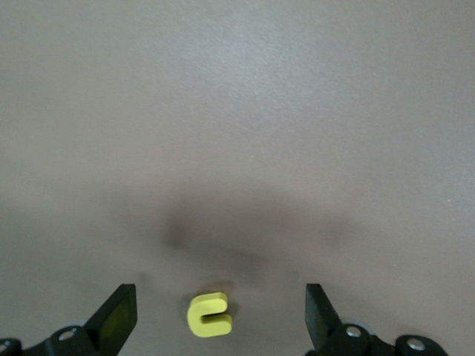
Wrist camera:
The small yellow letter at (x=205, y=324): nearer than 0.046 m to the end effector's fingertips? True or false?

true

